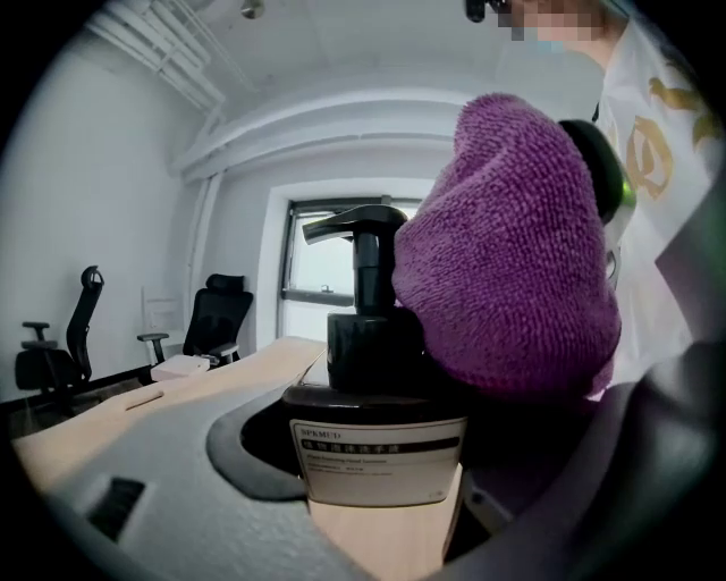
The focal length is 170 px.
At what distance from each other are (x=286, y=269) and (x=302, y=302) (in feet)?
1.090

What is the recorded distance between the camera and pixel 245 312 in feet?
3.595

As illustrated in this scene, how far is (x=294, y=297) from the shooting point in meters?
1.450

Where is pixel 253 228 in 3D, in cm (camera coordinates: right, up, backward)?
(-94.3, 50.9, -119.8)

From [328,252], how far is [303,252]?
0.810 feet

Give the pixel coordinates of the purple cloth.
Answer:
(511,272)

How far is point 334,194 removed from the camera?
1326 mm

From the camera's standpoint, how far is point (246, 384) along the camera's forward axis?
14.31 inches

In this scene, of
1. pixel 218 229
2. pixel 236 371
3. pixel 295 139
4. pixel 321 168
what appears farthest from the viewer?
pixel 218 229

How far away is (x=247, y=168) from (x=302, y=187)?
0.638 meters

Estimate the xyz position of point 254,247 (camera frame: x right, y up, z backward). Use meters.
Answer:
(-0.914, 0.344, -1.198)

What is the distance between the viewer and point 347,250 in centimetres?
140.9

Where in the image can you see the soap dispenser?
(374, 448)

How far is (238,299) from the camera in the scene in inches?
43.96

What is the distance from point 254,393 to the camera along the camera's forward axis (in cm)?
33.8

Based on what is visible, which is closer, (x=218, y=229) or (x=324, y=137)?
(x=324, y=137)

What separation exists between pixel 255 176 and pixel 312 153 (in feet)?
1.913

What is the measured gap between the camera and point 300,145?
0.978 metres

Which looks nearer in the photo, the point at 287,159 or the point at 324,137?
the point at 324,137
